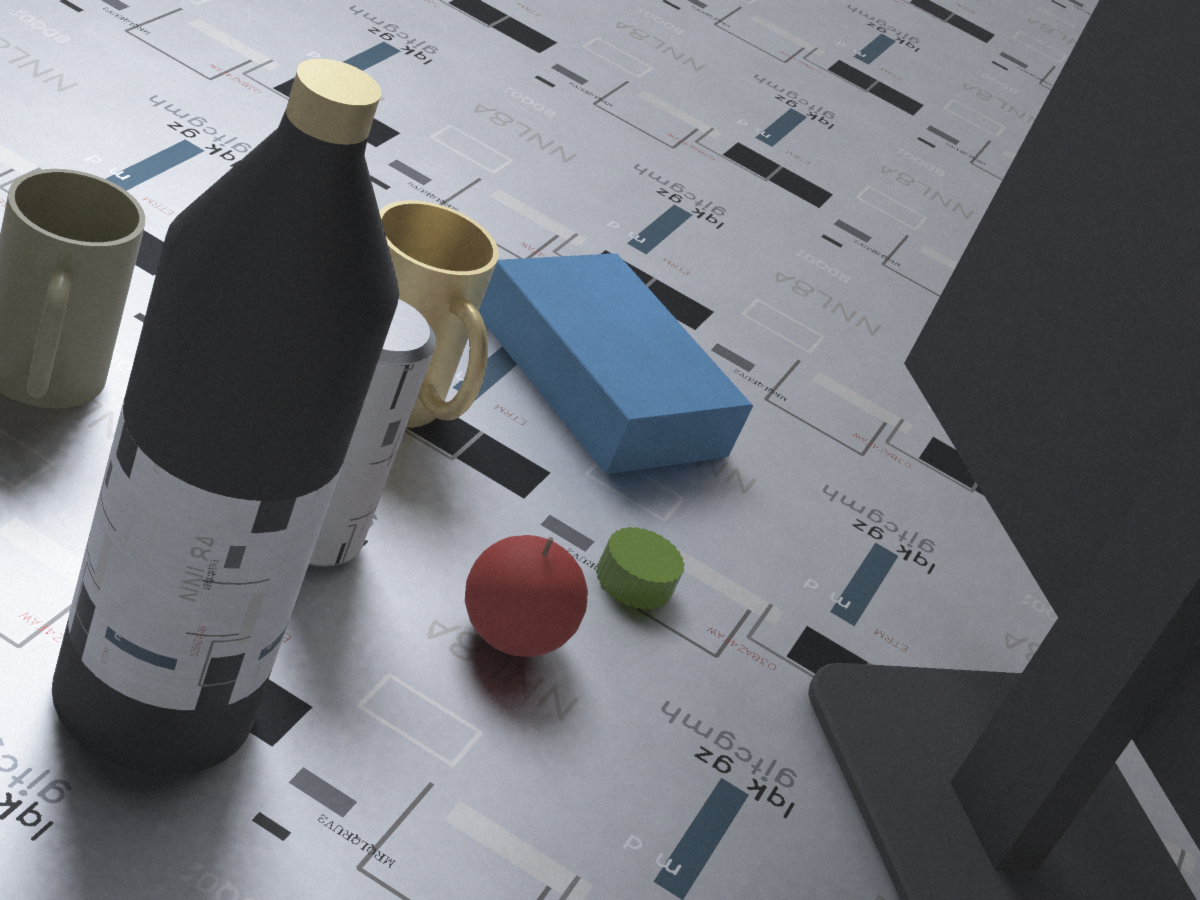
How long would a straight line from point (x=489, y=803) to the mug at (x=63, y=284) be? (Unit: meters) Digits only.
0.313

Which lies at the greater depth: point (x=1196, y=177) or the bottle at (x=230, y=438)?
point (x=1196, y=177)

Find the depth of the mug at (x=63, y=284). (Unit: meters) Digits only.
0.914

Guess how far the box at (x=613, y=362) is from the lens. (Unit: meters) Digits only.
1.113

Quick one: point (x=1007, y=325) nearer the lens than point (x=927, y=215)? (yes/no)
Yes.

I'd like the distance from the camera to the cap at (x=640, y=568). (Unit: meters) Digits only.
1.008

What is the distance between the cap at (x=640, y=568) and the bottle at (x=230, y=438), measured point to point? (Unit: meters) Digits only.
0.340

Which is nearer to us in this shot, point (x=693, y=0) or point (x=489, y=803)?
point (x=489, y=803)

